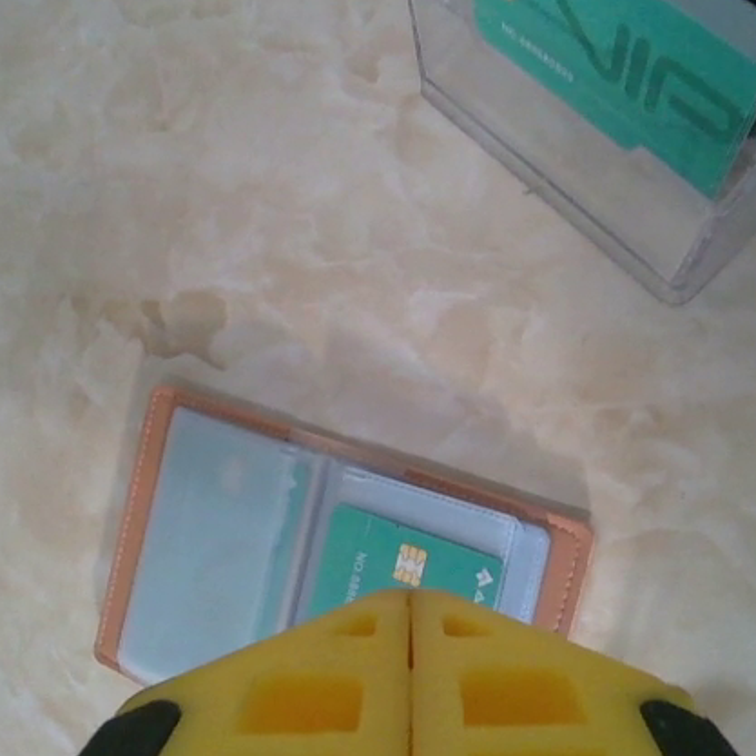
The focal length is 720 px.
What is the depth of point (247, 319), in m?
0.247
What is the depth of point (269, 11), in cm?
25.1
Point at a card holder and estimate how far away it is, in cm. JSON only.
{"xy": [238, 490], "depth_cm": 23.4}
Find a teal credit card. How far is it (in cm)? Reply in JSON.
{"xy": [372, 553], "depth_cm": 21.1}
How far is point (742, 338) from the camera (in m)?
0.185
